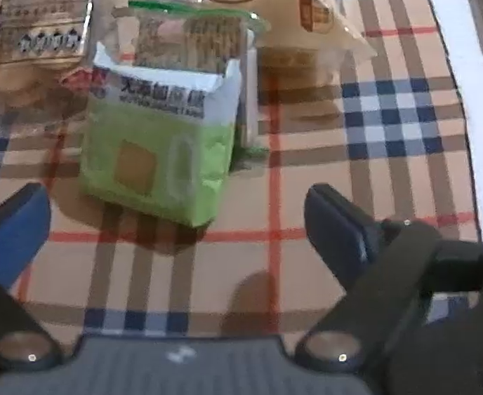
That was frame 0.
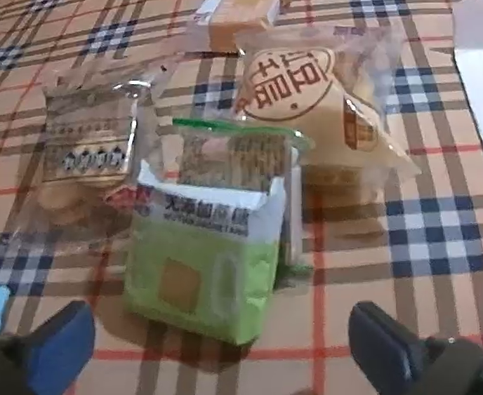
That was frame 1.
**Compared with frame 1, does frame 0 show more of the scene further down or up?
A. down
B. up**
A. down

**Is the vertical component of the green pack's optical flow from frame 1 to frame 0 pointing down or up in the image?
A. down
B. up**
B. up

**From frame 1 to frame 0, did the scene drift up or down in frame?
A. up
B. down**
A. up

